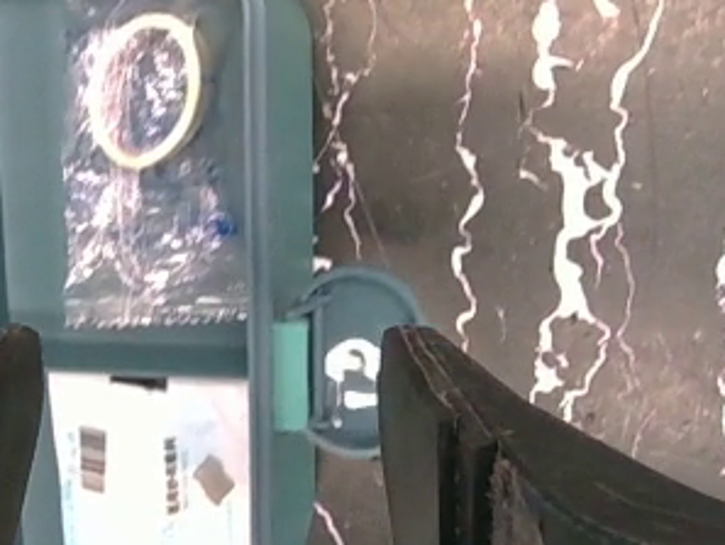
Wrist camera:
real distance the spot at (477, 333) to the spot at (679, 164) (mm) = 90
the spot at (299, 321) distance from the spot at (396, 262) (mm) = 125
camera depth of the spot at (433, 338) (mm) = 138
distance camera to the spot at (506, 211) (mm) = 344
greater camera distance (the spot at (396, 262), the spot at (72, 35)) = spot at (396, 262)
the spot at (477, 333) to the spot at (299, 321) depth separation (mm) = 125
